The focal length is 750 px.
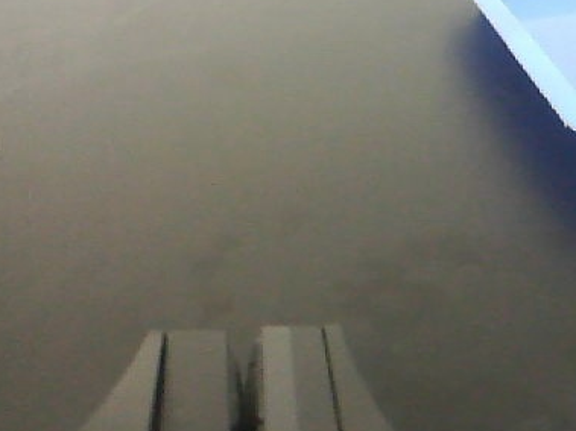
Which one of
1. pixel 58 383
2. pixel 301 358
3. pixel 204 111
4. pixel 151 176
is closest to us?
pixel 301 358

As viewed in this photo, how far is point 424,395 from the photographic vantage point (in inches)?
10.18

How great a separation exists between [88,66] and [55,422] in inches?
11.22

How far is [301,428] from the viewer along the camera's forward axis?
88 mm

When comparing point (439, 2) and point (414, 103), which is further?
point (439, 2)

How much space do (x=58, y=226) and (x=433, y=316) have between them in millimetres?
179

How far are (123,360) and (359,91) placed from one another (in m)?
0.214

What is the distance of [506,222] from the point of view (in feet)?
1.061

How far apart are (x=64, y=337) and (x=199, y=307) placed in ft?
0.180

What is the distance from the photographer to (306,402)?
0.303 ft

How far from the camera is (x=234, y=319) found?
0.294 metres

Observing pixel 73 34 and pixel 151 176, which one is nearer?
pixel 151 176

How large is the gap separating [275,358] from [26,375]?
209 mm

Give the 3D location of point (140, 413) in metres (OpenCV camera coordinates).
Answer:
(-0.018, 0.024, 0.090)

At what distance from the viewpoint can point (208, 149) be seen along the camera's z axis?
392 mm

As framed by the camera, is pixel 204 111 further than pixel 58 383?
Yes

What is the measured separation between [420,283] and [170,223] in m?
0.118

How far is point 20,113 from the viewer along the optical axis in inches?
17.51

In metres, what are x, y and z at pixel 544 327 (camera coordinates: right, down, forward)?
(0.092, 0.040, 0.277)

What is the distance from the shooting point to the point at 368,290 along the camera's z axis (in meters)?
0.299

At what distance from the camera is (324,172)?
0.365m

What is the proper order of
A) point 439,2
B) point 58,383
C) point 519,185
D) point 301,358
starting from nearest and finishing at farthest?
point 301,358 < point 58,383 < point 519,185 < point 439,2

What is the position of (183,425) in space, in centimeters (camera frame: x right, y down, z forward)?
(-1.3, 2.5, 9.1)
